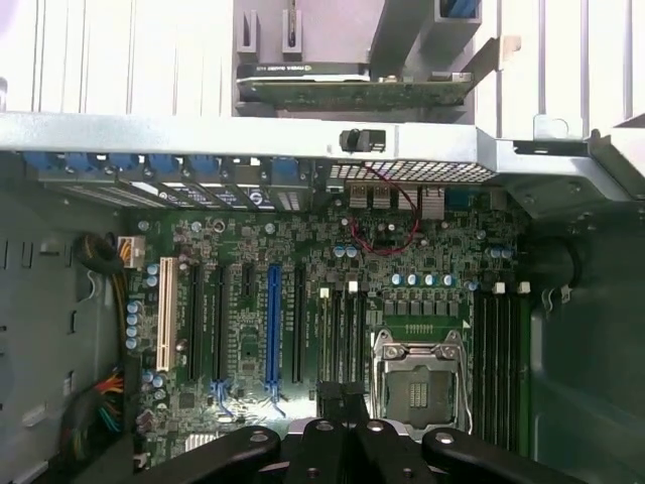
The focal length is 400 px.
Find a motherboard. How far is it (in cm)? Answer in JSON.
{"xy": [256, 307], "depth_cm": 31.6}
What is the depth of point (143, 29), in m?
0.335
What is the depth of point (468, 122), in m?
0.338
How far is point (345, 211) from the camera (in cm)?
32.0
